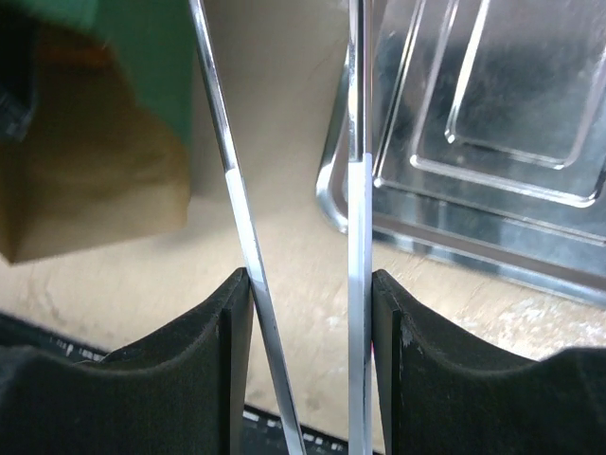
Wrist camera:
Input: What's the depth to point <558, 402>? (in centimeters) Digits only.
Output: 3.8
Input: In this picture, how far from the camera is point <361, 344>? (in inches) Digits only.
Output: 5.2
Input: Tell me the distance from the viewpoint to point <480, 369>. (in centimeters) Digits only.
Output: 6.2
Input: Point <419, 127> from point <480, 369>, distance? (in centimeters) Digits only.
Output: 26.5
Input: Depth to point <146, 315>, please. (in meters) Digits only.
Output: 0.407
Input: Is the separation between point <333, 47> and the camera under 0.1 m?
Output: No.
